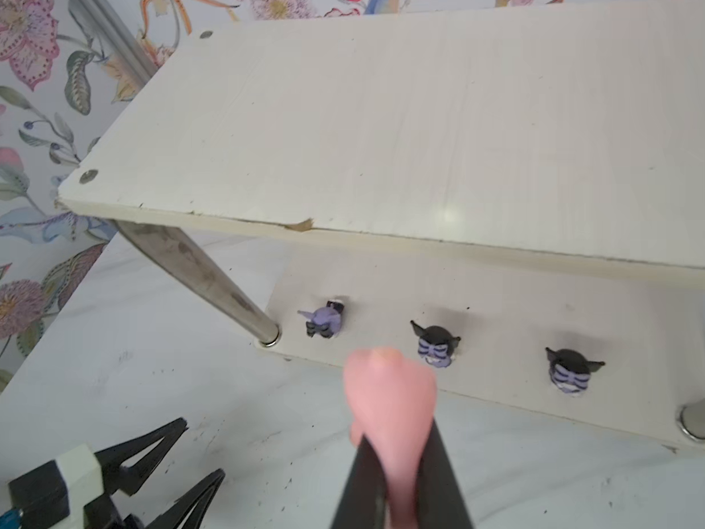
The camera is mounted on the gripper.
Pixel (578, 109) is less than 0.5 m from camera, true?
yes
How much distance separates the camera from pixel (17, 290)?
0.722 m
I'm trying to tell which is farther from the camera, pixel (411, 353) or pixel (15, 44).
pixel (15, 44)
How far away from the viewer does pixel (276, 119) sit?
0.258 m
